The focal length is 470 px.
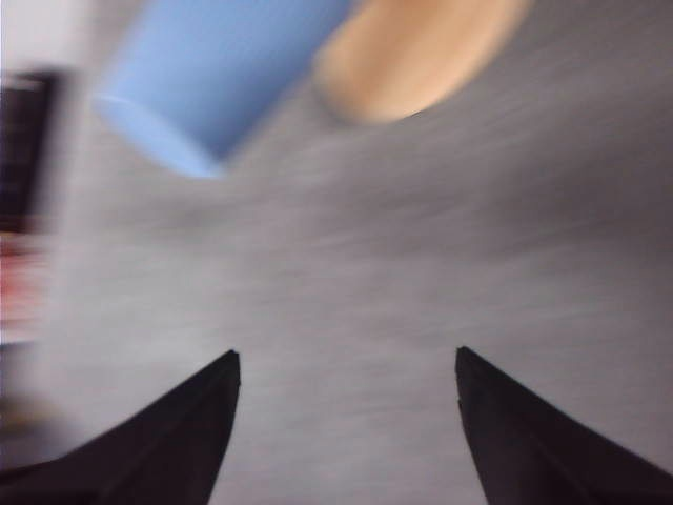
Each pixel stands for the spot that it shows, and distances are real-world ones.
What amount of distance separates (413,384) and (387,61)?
0.199 metres

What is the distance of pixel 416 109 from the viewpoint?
294 mm

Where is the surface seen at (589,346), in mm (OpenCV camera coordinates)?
(113, 44, 221)

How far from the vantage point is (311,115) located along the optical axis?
1.201ft

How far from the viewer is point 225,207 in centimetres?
43.6

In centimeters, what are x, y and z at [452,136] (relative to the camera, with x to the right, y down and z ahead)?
(6.3, -6.8, 28.0)

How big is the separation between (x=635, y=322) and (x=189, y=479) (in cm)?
19.6

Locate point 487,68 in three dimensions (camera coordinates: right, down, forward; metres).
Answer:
(0.079, -0.102, 0.267)

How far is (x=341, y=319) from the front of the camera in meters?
0.326

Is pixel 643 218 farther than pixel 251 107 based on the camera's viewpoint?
Yes

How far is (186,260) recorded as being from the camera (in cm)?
47.1

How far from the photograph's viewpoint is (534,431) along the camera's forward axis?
84 mm

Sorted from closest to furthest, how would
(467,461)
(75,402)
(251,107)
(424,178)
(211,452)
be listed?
(211,452) < (251,107) < (467,461) < (424,178) < (75,402)

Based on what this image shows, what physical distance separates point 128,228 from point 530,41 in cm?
48.2

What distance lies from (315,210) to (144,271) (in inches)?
10.56

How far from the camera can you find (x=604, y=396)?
0.215 meters

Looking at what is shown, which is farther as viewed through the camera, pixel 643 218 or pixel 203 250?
pixel 203 250

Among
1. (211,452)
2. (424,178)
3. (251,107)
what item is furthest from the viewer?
(424,178)

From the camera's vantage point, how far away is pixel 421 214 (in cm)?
29.0

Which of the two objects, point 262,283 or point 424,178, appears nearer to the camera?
point 424,178

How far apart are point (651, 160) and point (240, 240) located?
30.6 cm

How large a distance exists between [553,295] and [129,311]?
0.460 meters

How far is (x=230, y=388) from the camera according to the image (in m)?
0.114
